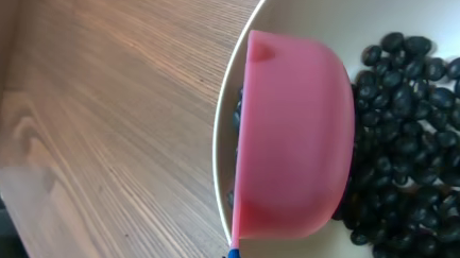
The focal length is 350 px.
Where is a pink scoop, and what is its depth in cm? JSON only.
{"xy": [296, 136], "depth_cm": 9.4}
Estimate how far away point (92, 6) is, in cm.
45.9
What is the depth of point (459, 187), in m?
0.144
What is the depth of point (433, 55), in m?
0.154
